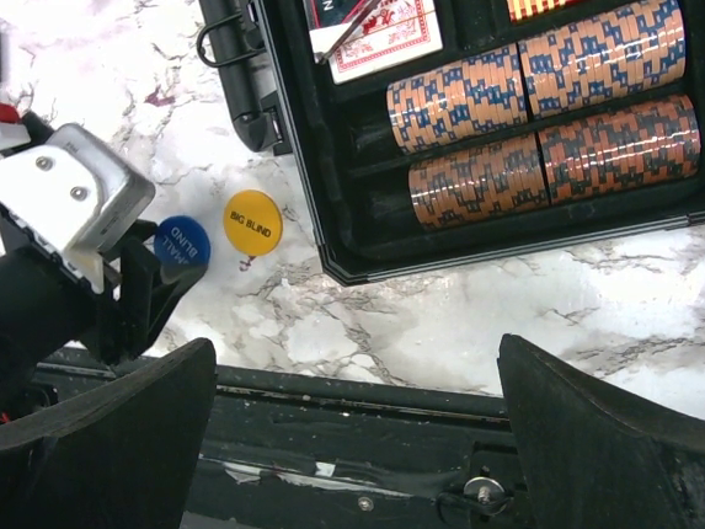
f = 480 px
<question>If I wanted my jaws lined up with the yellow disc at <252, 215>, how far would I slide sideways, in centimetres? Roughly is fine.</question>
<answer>left 8</answer>
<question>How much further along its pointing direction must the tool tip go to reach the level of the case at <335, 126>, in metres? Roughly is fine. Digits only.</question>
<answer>0.17</answer>
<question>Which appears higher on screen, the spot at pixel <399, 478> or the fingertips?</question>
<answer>The fingertips.</answer>
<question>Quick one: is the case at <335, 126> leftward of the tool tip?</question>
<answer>Yep.</answer>
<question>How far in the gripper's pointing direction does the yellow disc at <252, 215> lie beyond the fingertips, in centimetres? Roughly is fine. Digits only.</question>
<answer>18</answer>
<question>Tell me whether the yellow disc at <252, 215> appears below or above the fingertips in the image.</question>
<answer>Above.</answer>
